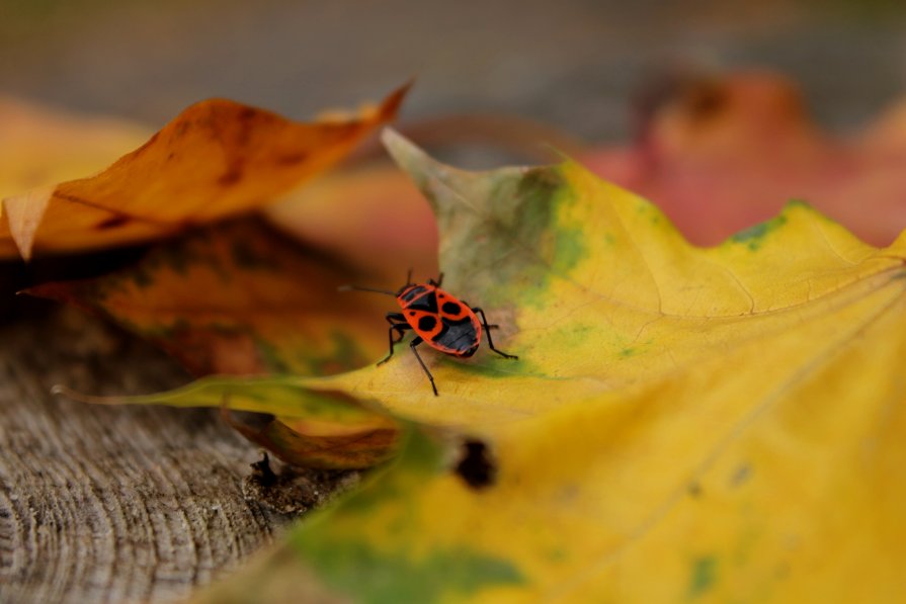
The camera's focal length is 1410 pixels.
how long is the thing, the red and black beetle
1.6 centimetres
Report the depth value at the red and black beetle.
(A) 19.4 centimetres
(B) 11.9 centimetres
B
